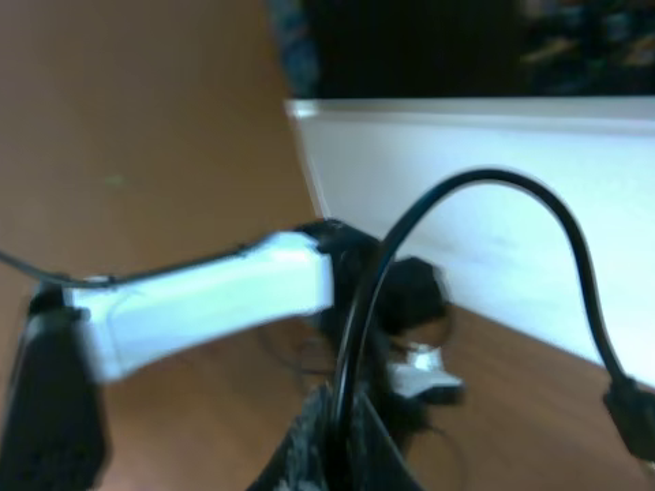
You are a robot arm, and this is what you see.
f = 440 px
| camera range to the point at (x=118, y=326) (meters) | 0.287 |
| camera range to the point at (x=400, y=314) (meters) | 0.427 |
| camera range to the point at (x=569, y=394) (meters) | 0.635 |
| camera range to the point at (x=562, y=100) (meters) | 0.571 |
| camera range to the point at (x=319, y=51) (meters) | 1.075 |
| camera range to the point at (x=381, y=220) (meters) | 0.945 |
